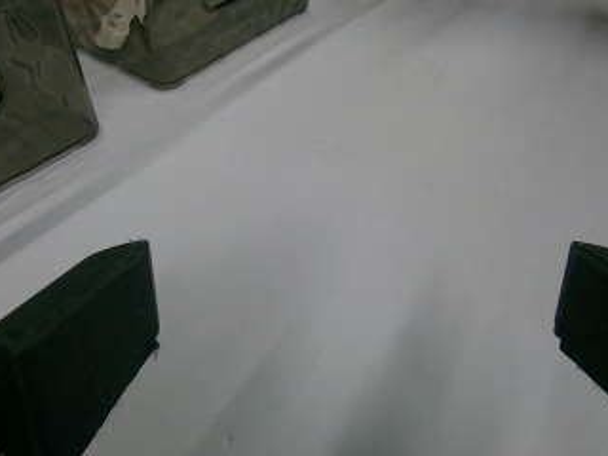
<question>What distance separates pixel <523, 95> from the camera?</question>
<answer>Approximately 26 cm</answer>
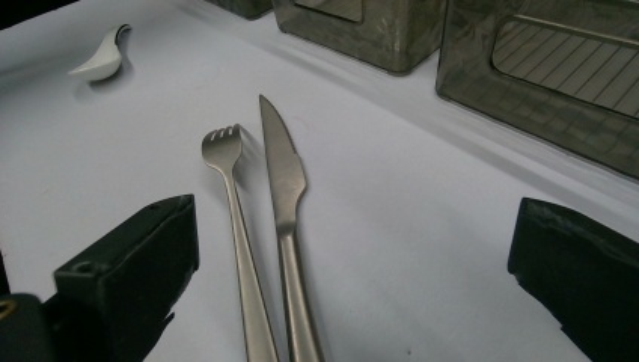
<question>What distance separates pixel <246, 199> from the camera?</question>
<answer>Approximately 19 cm</answer>
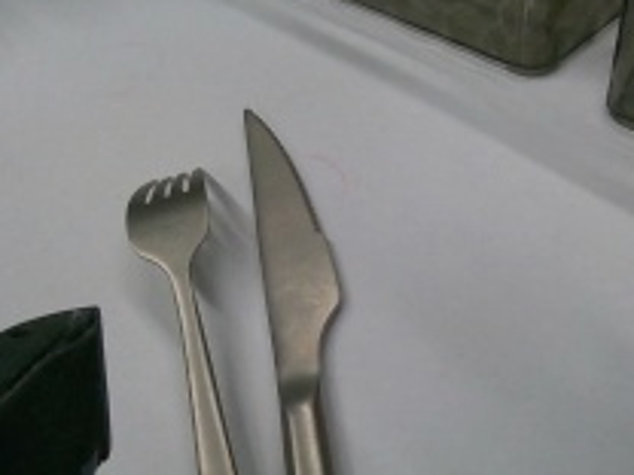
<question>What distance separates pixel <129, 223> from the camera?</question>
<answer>Approximately 20 cm</answer>
